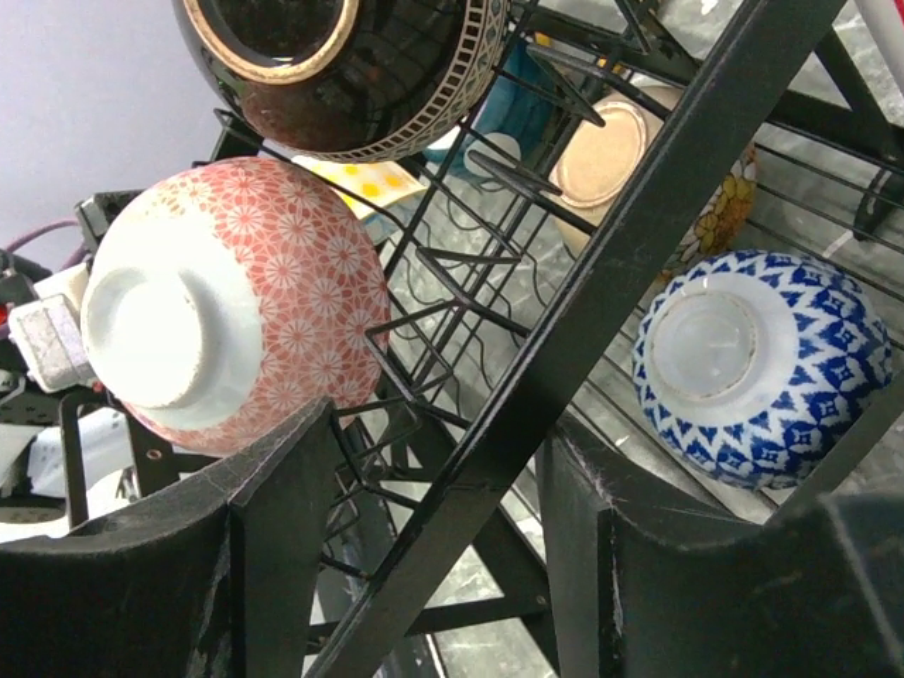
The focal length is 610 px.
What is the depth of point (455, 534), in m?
0.13
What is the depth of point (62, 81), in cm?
58.6
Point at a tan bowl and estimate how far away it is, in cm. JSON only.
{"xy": [601, 158], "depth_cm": 32.3}
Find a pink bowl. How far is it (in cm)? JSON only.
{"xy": [235, 300], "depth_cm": 19.6}
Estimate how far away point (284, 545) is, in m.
0.09
